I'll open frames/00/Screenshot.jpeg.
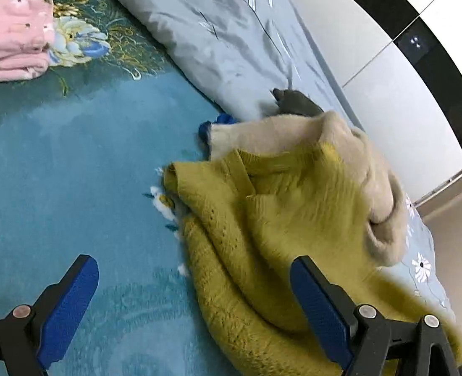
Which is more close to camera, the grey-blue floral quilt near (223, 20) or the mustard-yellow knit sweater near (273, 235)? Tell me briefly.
The mustard-yellow knit sweater, by the look of it.
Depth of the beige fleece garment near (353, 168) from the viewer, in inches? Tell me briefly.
Roughly 14.4 in.
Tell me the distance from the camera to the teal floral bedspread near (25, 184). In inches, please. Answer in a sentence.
It's about 9.1 in away.
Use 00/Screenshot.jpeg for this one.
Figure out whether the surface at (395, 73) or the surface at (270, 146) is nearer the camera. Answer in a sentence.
The surface at (270, 146) is nearer the lens.
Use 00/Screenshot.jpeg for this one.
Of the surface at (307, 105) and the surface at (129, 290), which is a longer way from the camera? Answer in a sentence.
The surface at (307, 105) is deeper.
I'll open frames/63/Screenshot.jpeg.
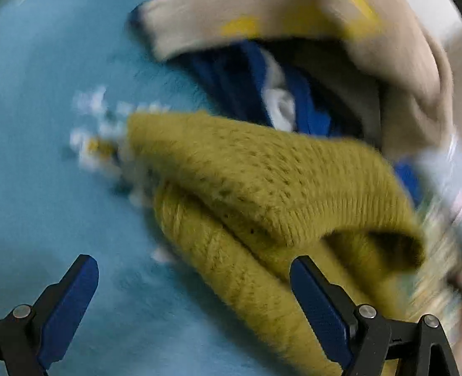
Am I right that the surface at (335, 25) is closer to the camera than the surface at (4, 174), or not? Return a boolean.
false
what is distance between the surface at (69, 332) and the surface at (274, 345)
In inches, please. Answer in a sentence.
That's roughly 6.0 in.
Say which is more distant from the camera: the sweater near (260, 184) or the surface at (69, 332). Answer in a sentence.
The sweater near (260, 184) is more distant.
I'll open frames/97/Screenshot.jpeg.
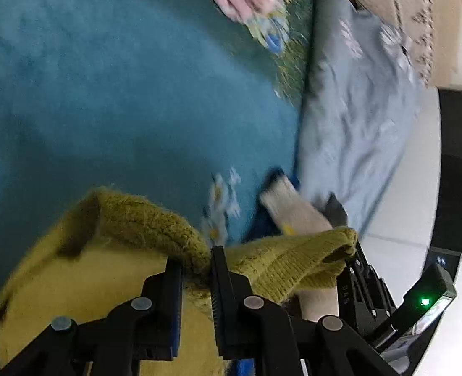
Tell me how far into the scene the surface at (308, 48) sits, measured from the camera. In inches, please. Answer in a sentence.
The camera is 26.3 in from the surface at (308, 48).
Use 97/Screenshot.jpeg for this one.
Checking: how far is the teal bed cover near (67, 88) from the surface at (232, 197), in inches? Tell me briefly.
Straight line: 12.7 in.
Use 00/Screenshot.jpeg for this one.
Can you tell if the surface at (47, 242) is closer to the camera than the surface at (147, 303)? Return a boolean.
true
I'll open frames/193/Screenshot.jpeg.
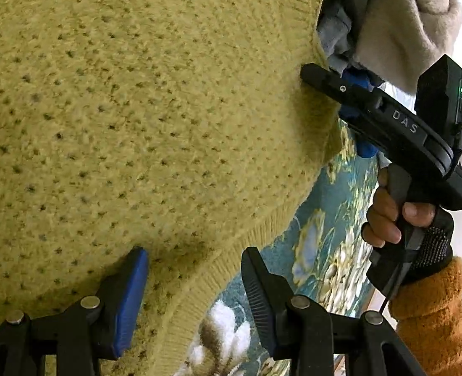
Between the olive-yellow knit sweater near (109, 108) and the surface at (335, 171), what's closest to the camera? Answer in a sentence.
The olive-yellow knit sweater near (109, 108) is nearer.
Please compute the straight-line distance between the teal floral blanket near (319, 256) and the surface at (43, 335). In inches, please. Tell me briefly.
Close to 12.4 in.
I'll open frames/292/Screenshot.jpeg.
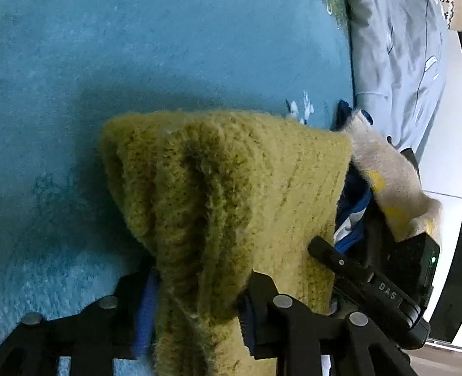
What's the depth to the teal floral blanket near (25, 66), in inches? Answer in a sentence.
I'd estimate 2.6 in.
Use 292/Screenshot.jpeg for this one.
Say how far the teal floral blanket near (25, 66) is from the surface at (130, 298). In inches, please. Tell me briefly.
Around 3.8 in.
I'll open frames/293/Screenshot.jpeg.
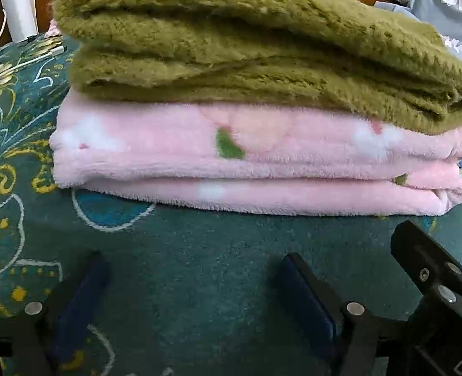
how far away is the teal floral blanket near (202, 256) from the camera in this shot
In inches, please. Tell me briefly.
Approximately 4.5 in.
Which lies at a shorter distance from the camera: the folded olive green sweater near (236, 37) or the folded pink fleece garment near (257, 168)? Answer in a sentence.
The folded olive green sweater is the nearer one.
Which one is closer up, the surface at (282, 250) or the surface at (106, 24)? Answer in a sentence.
That would be the surface at (106, 24).
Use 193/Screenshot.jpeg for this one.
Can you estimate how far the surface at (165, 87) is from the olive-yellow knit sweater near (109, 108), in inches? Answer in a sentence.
It's about 1.1 in.
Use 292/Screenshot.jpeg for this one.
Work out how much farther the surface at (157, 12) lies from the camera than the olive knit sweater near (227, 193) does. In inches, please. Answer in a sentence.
The surface at (157, 12) is farther by 0.8 in.
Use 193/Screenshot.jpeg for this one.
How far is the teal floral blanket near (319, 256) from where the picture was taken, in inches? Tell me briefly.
Around 12.4 in.
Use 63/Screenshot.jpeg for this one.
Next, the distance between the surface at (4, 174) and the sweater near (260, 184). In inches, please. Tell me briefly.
roughly 7.4 in
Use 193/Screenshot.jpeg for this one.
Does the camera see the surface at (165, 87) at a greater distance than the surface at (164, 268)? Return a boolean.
false
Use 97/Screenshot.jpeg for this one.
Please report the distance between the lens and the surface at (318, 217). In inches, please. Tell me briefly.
Close to 20.0 in.
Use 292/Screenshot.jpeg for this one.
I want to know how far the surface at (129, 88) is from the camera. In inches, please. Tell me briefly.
4.1 in.
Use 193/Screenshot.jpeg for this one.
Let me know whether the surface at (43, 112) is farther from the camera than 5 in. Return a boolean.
false
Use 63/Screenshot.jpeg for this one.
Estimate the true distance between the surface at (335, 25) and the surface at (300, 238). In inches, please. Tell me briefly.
Roughly 8.1 in in a straight line.
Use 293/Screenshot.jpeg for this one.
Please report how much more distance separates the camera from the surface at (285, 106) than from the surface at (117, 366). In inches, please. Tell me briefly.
Something like 1.3 in.
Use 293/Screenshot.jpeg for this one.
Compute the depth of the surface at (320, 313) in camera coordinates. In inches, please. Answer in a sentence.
I'd say 2.9 in.
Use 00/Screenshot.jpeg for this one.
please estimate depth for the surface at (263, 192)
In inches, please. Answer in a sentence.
The camera is 13.9 in from the surface at (263, 192).
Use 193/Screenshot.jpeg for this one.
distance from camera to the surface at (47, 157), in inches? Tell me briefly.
2.8 in from the camera.
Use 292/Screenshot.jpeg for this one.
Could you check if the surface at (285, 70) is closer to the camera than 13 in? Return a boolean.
true
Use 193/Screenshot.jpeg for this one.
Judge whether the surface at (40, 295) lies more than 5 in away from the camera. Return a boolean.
false
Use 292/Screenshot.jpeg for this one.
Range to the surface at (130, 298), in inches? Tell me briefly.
Roughly 3.1 in.
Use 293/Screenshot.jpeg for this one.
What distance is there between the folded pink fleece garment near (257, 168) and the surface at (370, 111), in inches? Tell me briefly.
About 2.5 in.
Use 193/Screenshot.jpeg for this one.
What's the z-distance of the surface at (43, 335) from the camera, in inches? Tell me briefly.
Around 2.1 in.
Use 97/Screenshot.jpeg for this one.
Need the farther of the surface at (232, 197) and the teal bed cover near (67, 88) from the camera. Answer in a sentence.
It's the surface at (232, 197).
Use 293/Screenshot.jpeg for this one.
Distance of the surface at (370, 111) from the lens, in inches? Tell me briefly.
4.3 in.
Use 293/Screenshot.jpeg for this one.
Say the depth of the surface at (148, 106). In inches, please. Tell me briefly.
Roughly 4.0 in from the viewpoint.
